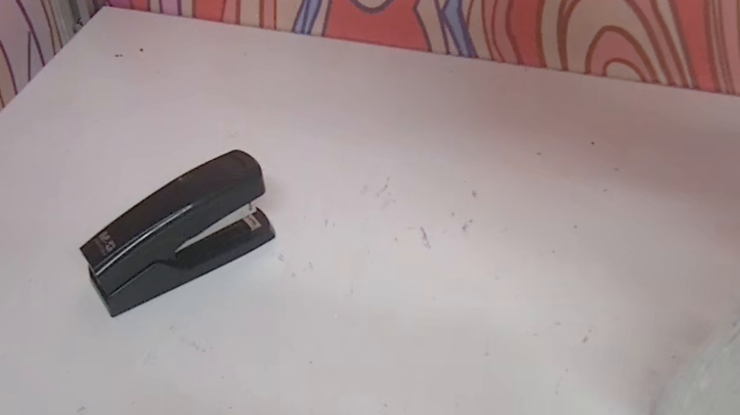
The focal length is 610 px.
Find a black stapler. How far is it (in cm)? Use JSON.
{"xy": [167, 241], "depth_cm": 30.8}
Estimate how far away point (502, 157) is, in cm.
41.3
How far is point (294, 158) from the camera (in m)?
0.406
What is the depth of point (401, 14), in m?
0.518
